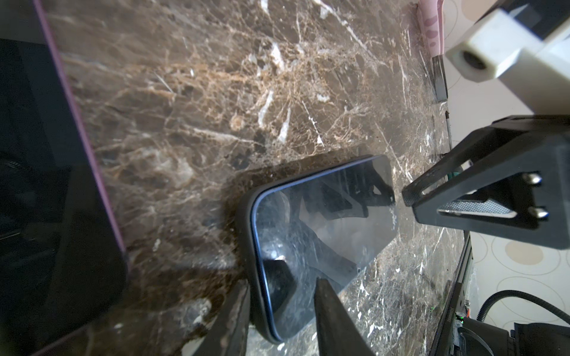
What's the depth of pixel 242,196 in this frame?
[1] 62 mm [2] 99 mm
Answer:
2
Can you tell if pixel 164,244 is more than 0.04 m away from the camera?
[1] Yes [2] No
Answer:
1
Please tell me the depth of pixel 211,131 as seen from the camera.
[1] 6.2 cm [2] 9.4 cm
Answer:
2
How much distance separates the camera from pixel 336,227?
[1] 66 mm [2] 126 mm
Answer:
2
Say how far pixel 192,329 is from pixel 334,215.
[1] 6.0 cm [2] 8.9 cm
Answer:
2
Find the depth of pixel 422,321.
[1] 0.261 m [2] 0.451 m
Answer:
1
